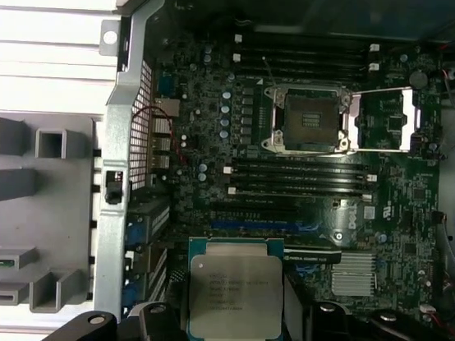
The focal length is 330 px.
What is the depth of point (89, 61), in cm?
36.5
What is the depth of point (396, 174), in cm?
34.8
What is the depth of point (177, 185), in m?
0.34
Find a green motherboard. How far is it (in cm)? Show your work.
Location: (351, 211)
Endpoints: (162, 175), (438, 177)
Apparent size = sqrt((438 - 162)**2 + (177 - 175)**2) = 276 px
Actual size ~ 29.6 cm
Distance = focal length * actual size / apparent size = 330 * 29.6 / 276 = 35.4 cm
